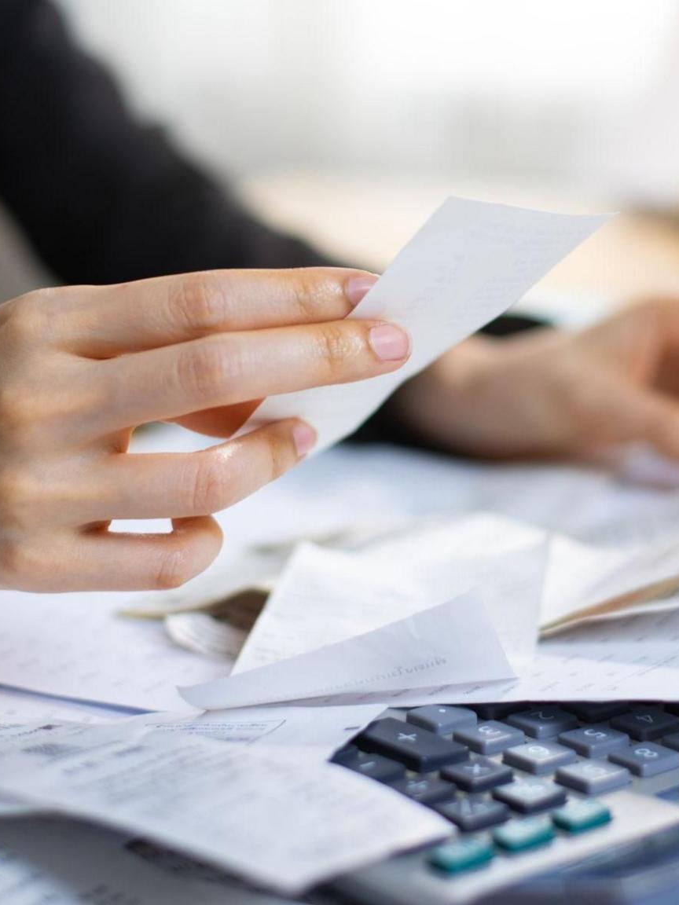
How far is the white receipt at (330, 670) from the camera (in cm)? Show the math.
Edge pixels: (179, 691), (503, 649)
Real size ≈ 10.7 cm
Size in the image = sqrt((503 - 179)^2 + (691 - 649)^2) = 327 px
Focal length ≈ 1340 px
Depth = focal length * real size / size in the image = 1340 * 10.7 / 327 = 43.8 cm
